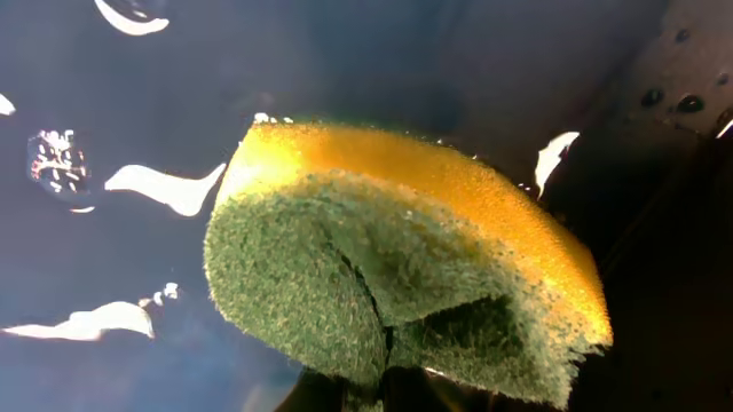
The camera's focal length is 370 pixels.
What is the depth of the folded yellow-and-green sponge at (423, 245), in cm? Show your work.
True size ≈ 4.7 cm
Edges: (329, 375), (482, 165)
Apparent size = √((482 − 329)² + (375 − 165)²) = 260 px
Depth = focal length × true size ÷ apparent size = 370 × 4.7 ÷ 260 = 6.7 cm
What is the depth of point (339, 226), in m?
0.06
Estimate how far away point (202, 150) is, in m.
0.08
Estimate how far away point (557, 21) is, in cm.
6.6
